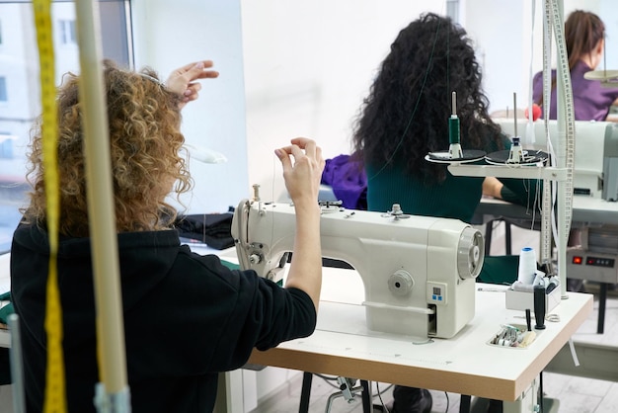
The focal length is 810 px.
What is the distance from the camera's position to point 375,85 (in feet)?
8.39

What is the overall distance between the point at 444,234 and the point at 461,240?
0.12ft

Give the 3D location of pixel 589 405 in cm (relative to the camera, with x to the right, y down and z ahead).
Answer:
(101, 72, 292)

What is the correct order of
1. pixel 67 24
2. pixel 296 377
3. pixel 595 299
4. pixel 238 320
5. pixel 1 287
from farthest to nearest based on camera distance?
pixel 595 299
pixel 296 377
pixel 67 24
pixel 1 287
pixel 238 320

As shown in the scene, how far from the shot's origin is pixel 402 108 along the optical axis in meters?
2.49

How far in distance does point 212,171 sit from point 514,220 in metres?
1.57

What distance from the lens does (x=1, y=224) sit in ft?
8.17

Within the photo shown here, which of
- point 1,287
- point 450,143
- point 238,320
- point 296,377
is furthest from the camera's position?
point 296,377

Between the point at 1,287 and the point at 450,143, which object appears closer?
the point at 450,143

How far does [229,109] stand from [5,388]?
1.14 m

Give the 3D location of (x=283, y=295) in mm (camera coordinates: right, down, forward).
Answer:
(-44, 157, 1428)

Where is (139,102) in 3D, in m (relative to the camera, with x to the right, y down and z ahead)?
(-0.27, -0.17, 1.31)

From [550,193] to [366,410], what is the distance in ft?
2.51

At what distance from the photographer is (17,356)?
684 millimetres

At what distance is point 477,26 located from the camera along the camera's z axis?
5.33m

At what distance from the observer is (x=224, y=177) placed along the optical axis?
2828 millimetres

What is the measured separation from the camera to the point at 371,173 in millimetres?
2502

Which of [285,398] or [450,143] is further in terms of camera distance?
[285,398]

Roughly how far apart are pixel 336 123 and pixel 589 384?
4.65 feet

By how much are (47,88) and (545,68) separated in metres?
1.57

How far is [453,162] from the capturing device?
182cm

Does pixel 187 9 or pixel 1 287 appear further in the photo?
pixel 187 9

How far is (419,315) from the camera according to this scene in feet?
5.49
